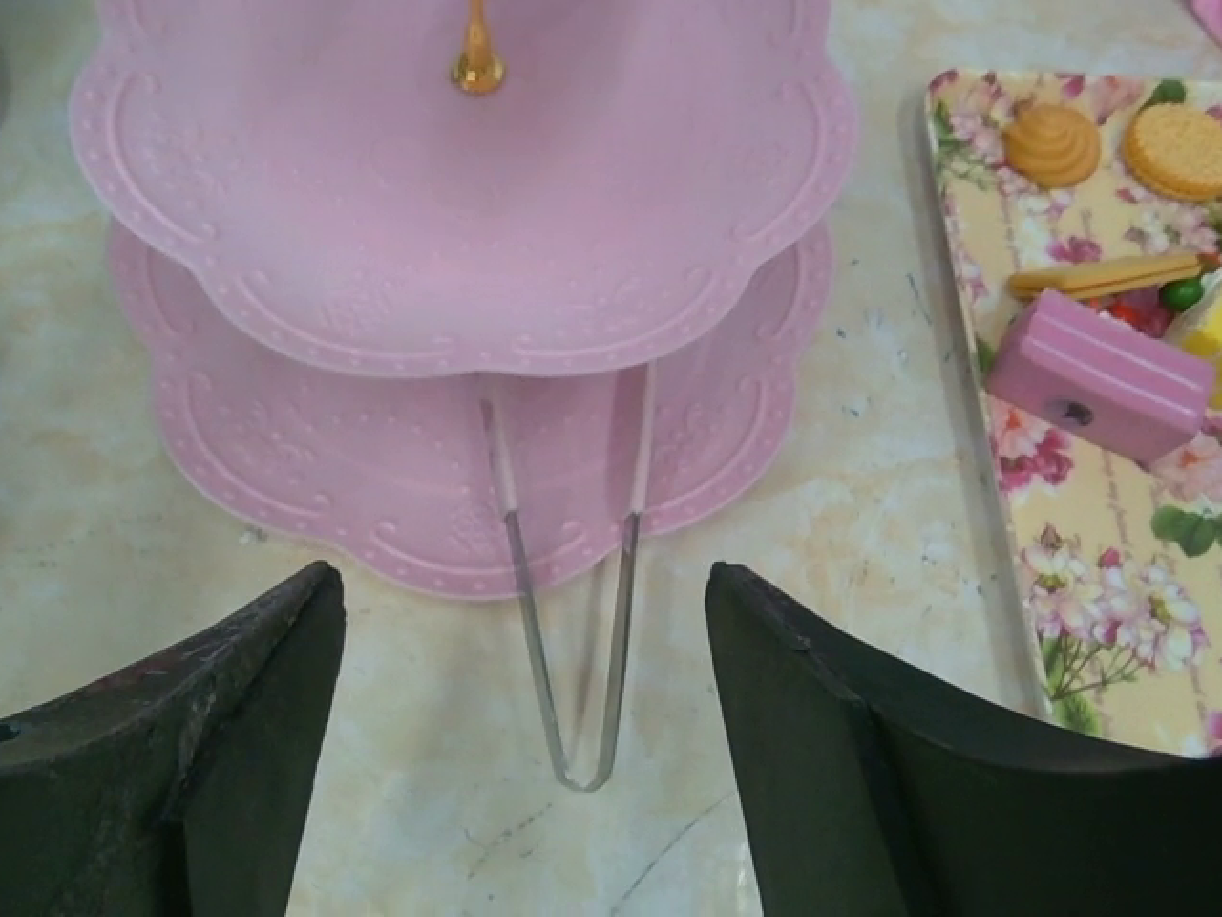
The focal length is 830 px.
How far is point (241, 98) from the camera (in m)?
0.219
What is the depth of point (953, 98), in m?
0.370
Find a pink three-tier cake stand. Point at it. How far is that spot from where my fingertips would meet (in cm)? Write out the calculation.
Where the fingertips would meet: pixel (530, 578), depth ≈ 14.9 cm
Pink three-tier cake stand: pixel (470, 253), depth ≈ 21.1 cm
Ahead = object depth - fingertip depth = 21.1 - 14.9 = 6.2 cm
Right of the fingertips ≈ -1.7 cm
Down from the fingertips ≈ -7.4 cm
Straight-line distance = sqrt(ahead^2 + right^2 + down^2) = sqrt(6.2^2 + (-1.7)^2 + (-7.4)^2) = 9.8 cm
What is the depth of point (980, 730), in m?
0.075
